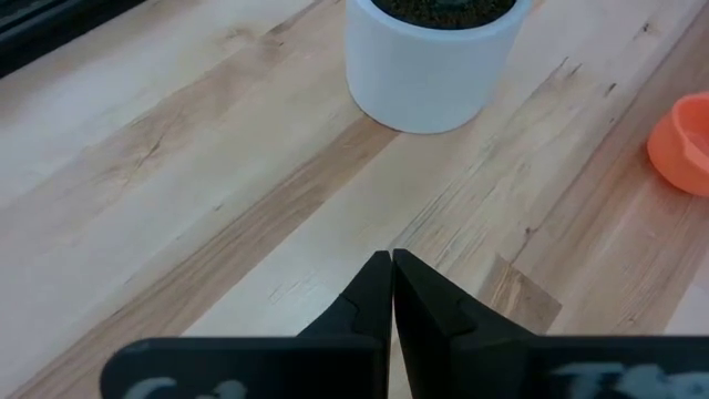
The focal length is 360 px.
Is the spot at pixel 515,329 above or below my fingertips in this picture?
below

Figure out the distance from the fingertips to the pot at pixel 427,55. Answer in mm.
114 millimetres

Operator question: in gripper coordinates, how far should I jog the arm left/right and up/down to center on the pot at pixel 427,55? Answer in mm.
right by 23 millimetres and up by 63 millimetres

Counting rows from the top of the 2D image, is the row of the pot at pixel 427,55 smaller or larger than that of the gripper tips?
smaller

